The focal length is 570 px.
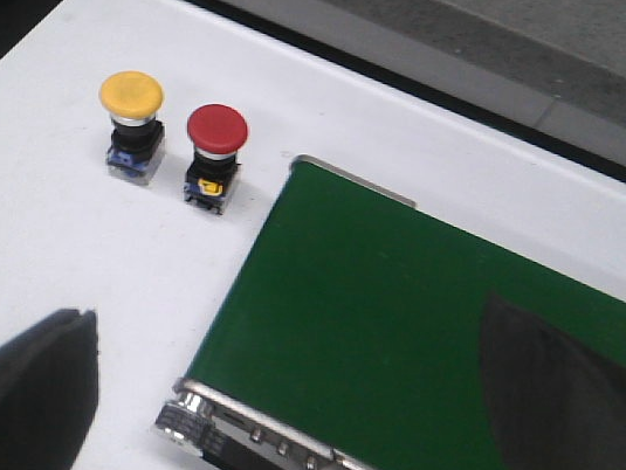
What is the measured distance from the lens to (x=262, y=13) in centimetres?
50.0

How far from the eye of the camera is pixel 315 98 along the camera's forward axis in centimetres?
47.8

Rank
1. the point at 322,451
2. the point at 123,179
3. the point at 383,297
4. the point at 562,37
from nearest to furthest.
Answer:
the point at 322,451
the point at 383,297
the point at 123,179
the point at 562,37

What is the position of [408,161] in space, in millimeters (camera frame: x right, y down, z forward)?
(77, -59, 463)

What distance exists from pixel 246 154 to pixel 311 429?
0.225 meters

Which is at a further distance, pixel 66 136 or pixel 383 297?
pixel 66 136

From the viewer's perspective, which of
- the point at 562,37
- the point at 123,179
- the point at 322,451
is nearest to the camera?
the point at 322,451

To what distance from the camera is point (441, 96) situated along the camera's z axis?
0.507m

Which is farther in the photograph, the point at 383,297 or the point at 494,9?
the point at 494,9

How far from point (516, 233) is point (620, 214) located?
9.9 cm

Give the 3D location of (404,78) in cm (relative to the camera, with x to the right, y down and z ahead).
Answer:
(8.0, -13.8, 50.5)

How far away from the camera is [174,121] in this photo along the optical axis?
0.437m

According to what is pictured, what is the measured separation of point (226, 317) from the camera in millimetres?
296

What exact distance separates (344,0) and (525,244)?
0.237 m

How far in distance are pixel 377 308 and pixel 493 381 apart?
0.214 meters

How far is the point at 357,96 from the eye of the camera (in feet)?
1.605

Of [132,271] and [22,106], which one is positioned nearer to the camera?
[132,271]

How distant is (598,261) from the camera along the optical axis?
0.450 meters

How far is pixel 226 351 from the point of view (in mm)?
287

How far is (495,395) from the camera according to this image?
0.102 meters

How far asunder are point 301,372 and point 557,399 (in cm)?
21.4

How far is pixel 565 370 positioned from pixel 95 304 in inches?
12.57

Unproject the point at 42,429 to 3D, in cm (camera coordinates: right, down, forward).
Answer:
(-3.9, 2.8, 8.2)
